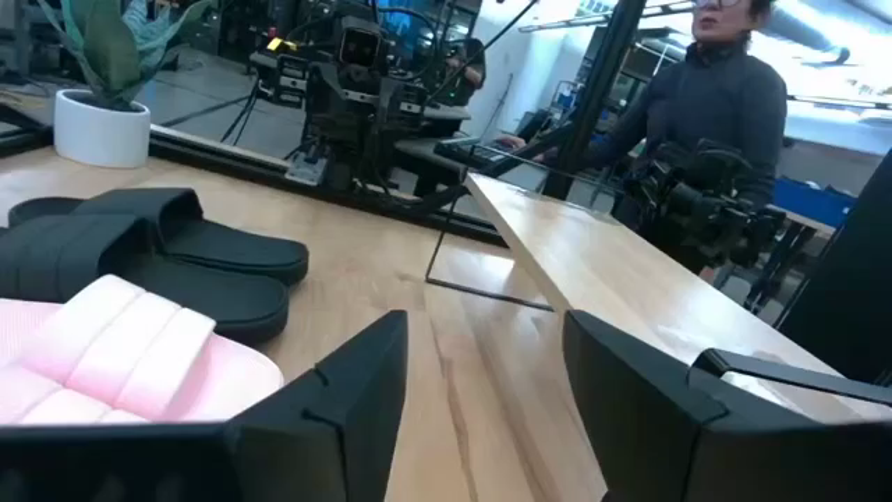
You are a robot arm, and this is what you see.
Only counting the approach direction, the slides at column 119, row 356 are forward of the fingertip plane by 0.103 m.
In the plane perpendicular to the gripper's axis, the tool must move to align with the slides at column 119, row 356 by 0.183 m left and 0.073 m down.
